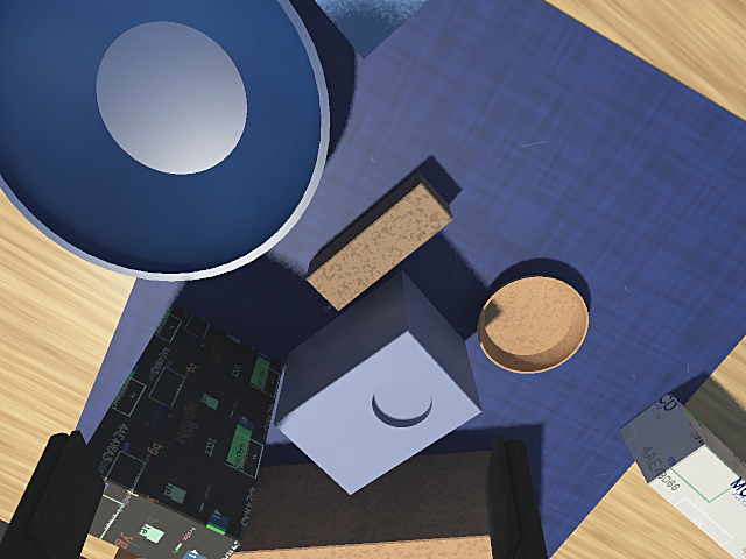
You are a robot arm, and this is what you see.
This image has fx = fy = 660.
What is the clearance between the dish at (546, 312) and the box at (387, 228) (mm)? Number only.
53
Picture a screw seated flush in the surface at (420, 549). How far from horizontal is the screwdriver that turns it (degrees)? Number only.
90
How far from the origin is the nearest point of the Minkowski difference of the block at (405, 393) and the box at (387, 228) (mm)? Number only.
11
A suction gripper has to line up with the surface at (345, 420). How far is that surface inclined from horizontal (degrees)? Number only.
0
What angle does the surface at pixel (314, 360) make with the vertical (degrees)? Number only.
0
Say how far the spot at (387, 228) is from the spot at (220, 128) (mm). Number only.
102
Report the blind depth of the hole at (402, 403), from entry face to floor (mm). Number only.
5
